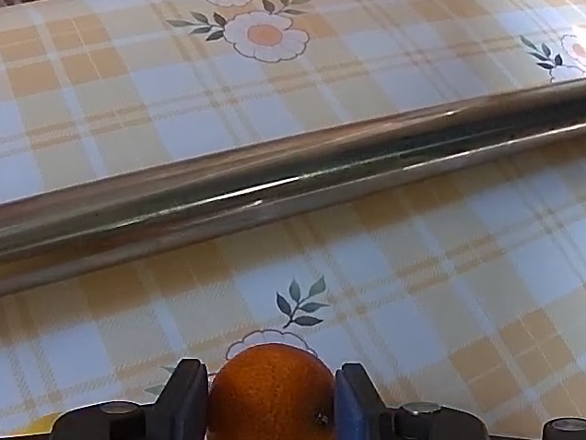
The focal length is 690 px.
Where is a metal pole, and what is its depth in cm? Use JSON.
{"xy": [142, 218], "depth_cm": 20.0}
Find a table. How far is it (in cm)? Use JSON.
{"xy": [556, 328], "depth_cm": 22.8}
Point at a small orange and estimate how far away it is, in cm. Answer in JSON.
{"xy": [273, 418], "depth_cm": 13.0}
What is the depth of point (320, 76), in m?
0.277
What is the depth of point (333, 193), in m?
0.229
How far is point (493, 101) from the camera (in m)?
0.258
